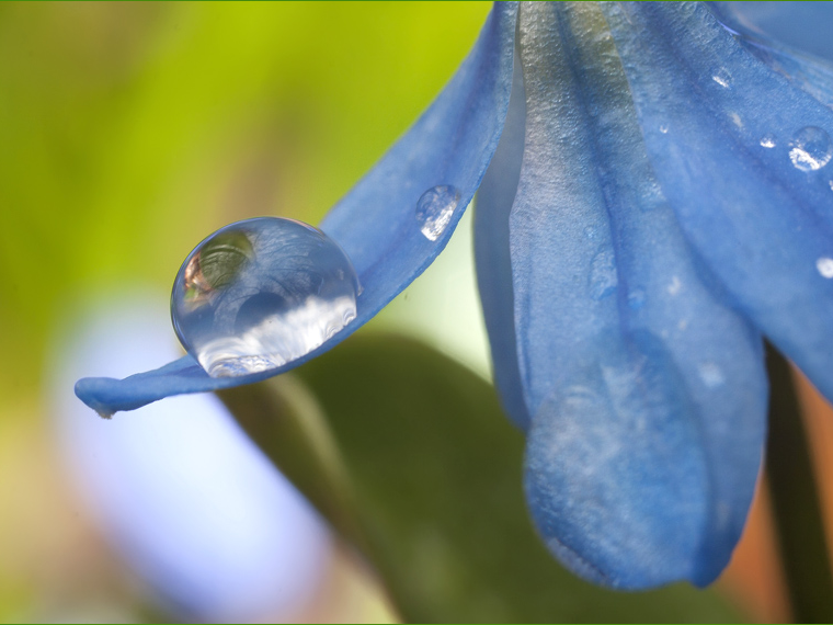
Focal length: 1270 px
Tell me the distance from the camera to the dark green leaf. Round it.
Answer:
roughly 4 centimeters
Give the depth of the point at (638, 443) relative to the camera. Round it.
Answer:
roughly 2 centimeters
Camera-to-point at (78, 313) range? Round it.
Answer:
roughly 4 centimeters
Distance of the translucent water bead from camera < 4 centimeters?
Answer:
yes
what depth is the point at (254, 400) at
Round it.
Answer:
roughly 4 centimeters
